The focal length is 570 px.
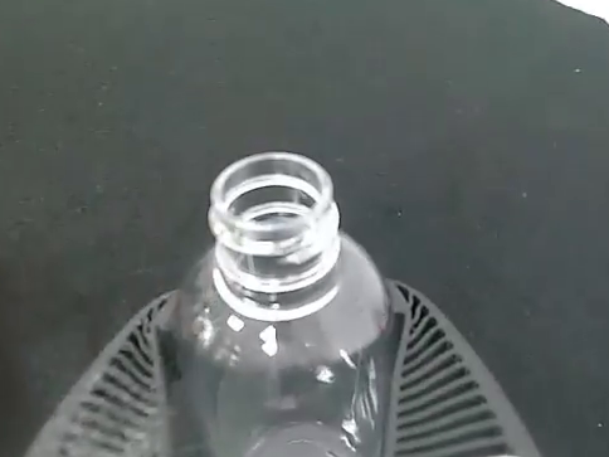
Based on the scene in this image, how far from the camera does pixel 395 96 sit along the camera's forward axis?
31.6cm

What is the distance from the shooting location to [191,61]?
336 mm

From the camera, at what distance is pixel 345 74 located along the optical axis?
0.329m

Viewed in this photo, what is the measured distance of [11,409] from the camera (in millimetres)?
208

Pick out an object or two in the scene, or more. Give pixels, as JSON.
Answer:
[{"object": "uncapped bottle", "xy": [274, 252]}]
